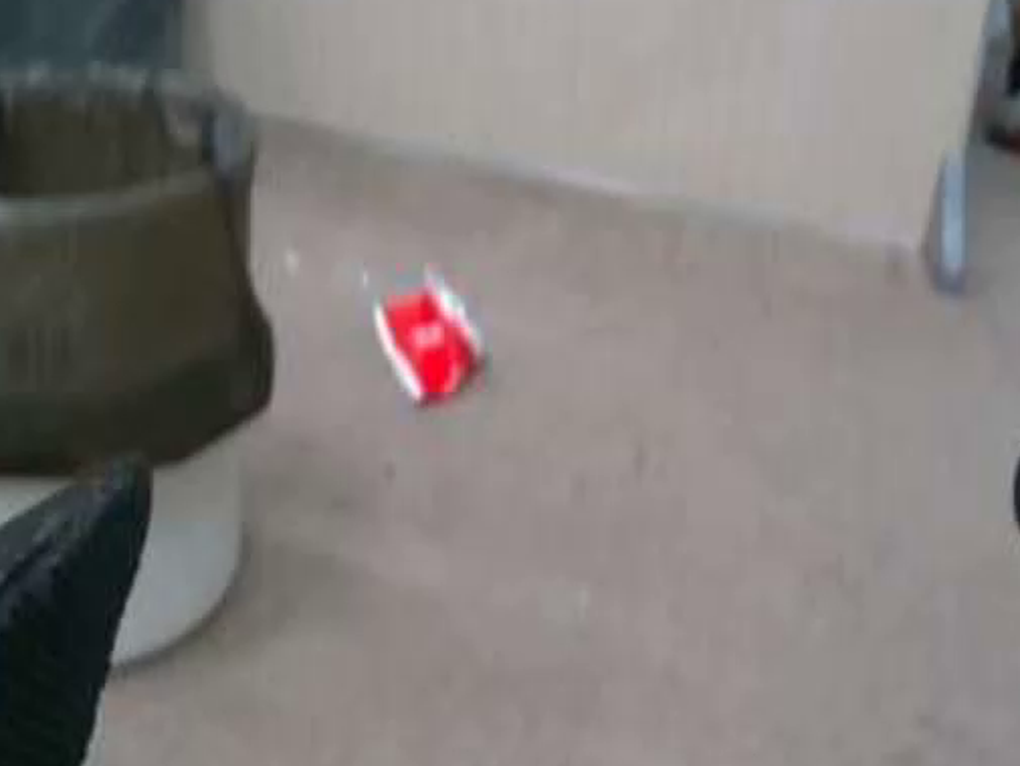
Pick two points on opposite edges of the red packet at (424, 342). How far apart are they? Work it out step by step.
Real size ≈ 9.5 cm
Edge pixels: (388, 364), (469, 315)
Size in the image = √((469 - 388)² + (364 - 315)²) = 95 px
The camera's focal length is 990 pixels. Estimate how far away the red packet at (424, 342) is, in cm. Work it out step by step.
Distance from the camera = focal length · real size / size in the image = 990 · 9.5 / 95 = 99.0 cm
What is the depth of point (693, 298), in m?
1.238
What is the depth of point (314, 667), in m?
0.691
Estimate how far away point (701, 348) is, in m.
1.128
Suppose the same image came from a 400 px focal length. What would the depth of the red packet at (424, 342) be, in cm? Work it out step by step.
Distance from the camera = focal length · real size / size in the image = 400 · 9.5 / 95 = 40.0 cm
